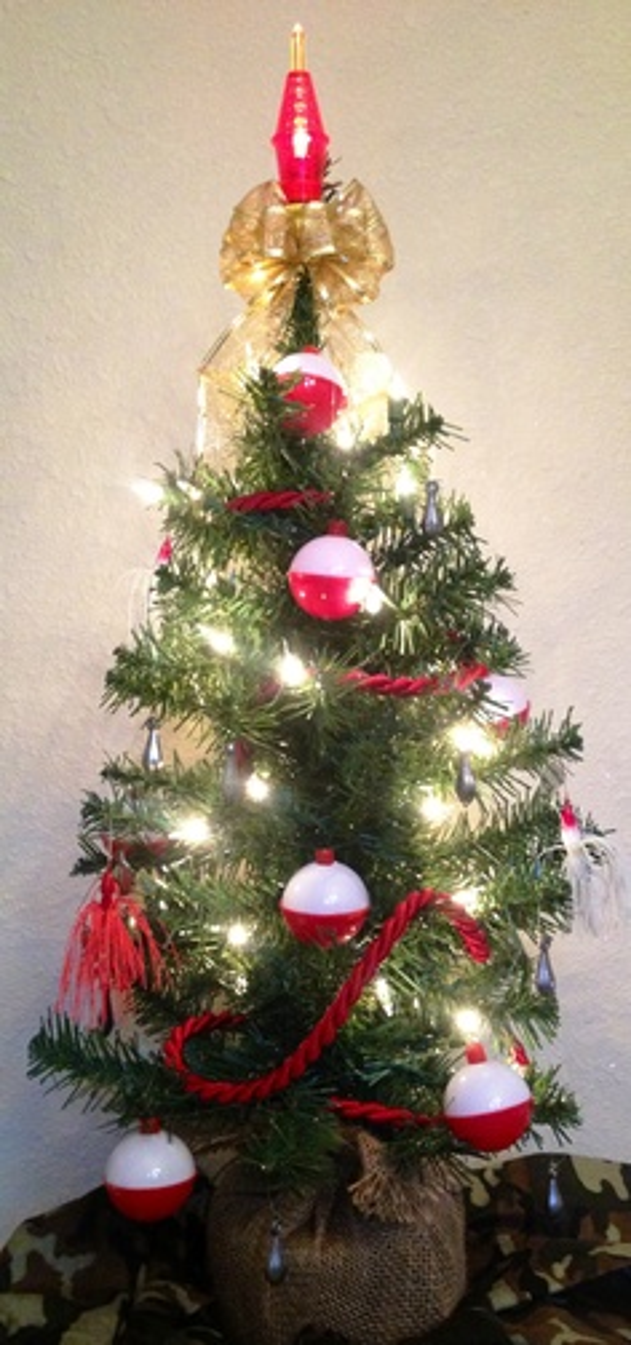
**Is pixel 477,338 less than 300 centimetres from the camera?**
Yes.

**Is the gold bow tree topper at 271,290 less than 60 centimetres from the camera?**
No.

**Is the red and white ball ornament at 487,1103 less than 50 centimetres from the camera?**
No.

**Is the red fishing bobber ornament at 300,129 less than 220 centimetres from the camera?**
Yes.

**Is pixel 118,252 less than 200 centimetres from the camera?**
Yes.

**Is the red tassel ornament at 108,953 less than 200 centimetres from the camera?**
Yes.

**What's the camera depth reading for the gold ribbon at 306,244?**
112.2 centimetres.

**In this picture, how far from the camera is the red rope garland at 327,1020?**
100.6 centimetres.

